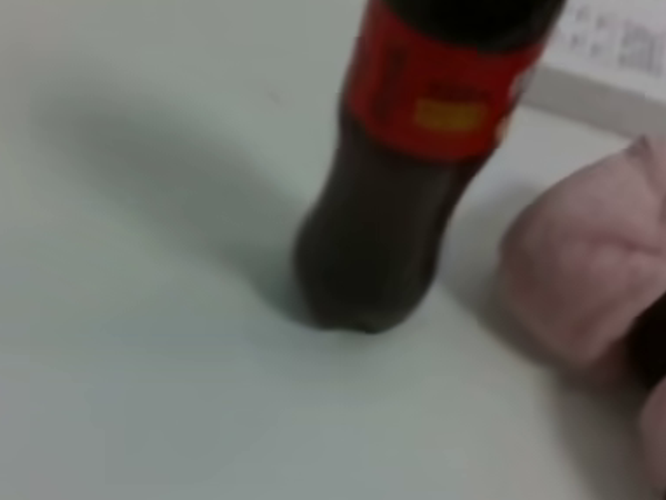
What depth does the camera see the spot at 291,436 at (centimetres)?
40.1
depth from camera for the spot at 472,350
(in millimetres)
451
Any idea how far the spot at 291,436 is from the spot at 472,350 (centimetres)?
9.4
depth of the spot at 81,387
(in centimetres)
39.2
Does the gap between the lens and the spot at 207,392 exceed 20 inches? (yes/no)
no
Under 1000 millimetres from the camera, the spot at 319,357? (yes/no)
yes
